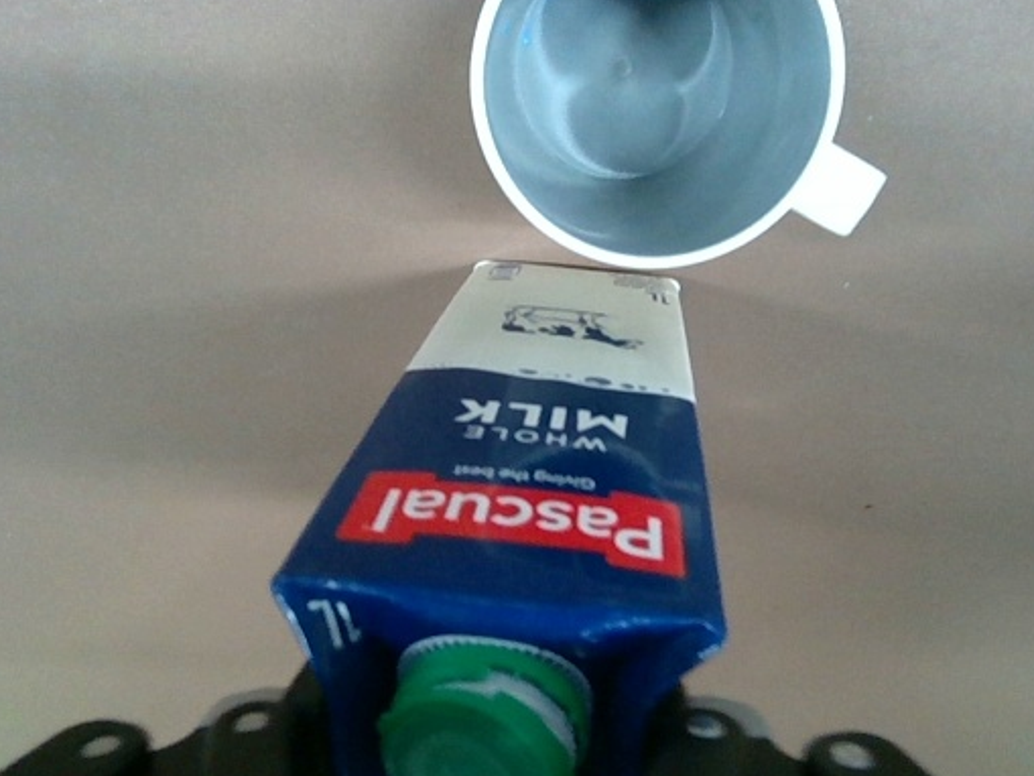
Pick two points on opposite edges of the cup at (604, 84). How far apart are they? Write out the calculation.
Physical size ≈ 8.1 cm
Opposite edges: (473, 111), (841, 37)
Size in the image = √((841 − 473)² + (111 − 37)²) = 375 px
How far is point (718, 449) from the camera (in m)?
0.319
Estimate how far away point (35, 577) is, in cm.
35.1
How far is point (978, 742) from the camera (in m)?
0.389
